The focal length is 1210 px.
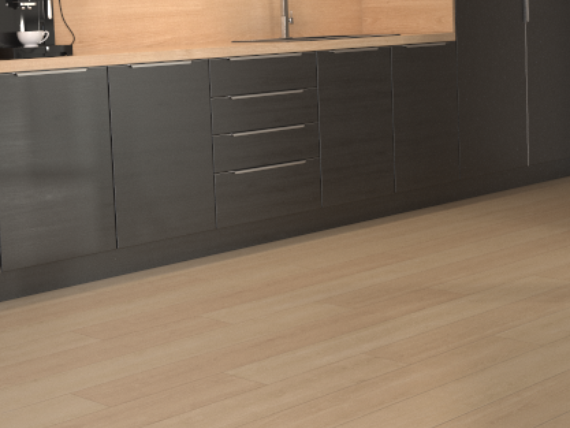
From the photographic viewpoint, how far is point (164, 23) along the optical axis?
539 centimetres

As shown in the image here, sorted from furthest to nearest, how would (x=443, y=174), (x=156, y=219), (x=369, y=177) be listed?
1. (x=443, y=174)
2. (x=369, y=177)
3. (x=156, y=219)

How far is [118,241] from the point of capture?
4581mm

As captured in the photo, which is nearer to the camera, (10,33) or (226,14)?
(10,33)

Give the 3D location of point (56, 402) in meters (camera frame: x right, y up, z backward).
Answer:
(-0.59, -0.48, -3.15)

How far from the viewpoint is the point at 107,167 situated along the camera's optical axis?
451 cm

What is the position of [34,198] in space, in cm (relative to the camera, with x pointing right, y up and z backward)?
(-89, 5, -430)

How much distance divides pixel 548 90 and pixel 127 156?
286 cm

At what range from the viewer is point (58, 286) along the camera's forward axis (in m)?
4.47

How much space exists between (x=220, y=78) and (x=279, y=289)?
1002 millimetres

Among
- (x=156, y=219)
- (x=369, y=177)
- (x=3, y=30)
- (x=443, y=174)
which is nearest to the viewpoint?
(x=3, y=30)

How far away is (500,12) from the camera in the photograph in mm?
6176

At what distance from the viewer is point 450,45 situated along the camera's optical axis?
590 cm

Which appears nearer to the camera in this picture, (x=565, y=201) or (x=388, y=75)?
(x=388, y=75)

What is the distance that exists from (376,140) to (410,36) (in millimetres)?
540

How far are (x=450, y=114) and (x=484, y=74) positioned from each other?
0.34m

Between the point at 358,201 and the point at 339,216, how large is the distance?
14cm

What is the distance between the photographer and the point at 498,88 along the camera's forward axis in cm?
621

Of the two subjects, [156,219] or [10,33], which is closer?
[10,33]

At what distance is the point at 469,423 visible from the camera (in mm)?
2880

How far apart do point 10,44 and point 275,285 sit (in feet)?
4.24

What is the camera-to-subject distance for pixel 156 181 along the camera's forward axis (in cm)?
468

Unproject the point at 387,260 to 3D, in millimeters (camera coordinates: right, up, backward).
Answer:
(399, -179, -4750)
